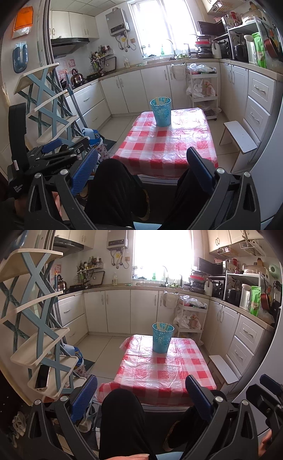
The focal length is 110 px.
(1) Where along the depth axis is the blue perforated cup at pixel 163,340, counting from the camera, in centimeters? Return JSON.
Solution: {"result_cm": 61.5}
(2) For this image, determine the depth of the white trolley at pixel 193,308. (Unit: centimeters) Return JSON.
Solution: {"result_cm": 109.0}
(3) For this image, determine the depth of the red-and-white checked table at pixel 164,371. (Unit: centimeters) Return JSON.
Solution: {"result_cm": 53.7}
(4) Relative to the camera, is the white stool at pixel 223,369 farther off than pixel 195,320? Return JSON.
Solution: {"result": false}
